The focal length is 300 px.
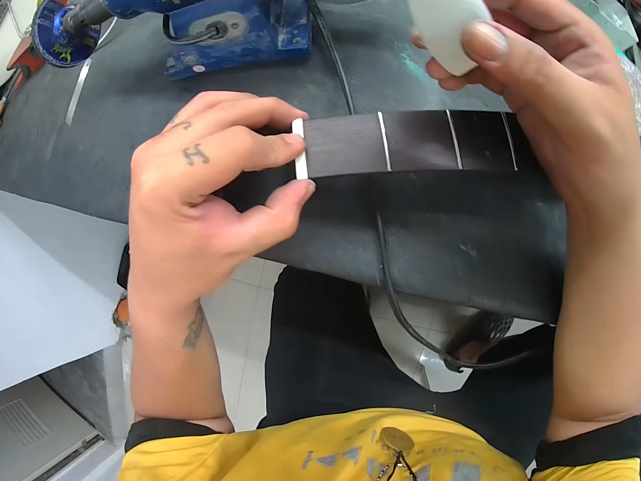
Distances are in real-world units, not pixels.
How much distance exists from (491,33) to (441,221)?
15.0 centimetres

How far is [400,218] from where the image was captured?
0.709ft

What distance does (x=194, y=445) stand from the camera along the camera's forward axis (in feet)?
0.699

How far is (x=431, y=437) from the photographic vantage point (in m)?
0.282

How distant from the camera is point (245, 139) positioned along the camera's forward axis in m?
0.132

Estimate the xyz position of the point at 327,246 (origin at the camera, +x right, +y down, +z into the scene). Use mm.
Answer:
(5, 5, 225)

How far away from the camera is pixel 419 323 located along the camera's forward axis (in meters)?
0.964

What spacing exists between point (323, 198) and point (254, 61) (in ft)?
0.462

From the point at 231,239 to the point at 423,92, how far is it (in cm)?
18.8

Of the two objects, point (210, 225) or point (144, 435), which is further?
point (144, 435)

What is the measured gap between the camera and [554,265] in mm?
199

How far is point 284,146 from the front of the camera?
15.6 centimetres

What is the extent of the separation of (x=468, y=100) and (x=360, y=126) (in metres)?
0.115

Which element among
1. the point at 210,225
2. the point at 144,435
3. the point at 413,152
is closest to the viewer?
the point at 210,225

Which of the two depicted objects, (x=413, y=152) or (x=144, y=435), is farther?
(x=144, y=435)

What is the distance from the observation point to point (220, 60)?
0.216m

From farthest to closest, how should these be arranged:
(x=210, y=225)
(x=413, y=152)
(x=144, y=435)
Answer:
(x=144, y=435) → (x=413, y=152) → (x=210, y=225)

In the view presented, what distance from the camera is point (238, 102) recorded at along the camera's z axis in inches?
5.85

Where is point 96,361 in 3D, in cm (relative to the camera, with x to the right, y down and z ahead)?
(-96.6, 50.5, 93.4)

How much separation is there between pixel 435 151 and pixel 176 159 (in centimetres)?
16.1

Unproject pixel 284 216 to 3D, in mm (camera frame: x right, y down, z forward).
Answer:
(-20, -13, 161)

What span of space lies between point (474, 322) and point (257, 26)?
97.9 centimetres
